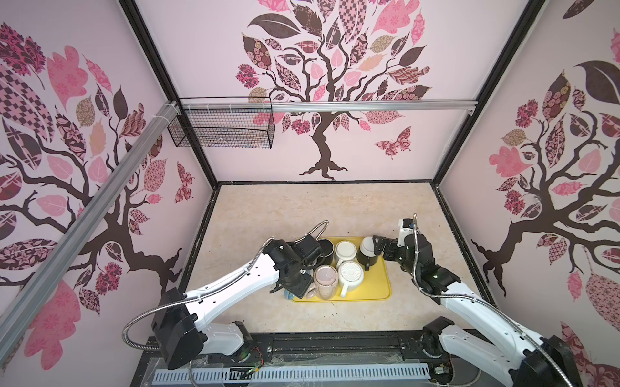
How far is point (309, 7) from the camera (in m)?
0.715
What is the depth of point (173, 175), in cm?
87.2
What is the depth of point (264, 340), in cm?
76.0
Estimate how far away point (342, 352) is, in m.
0.747
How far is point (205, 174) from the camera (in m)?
1.178
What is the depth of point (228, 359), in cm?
66.8
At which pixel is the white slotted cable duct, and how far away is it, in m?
(397, 370), 0.719 m
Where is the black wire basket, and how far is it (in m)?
(199, 121), 0.966 m
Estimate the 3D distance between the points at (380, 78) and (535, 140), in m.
0.538
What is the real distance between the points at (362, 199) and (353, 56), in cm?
61.3
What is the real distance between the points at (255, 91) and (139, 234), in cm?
65.2
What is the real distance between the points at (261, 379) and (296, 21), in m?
1.114
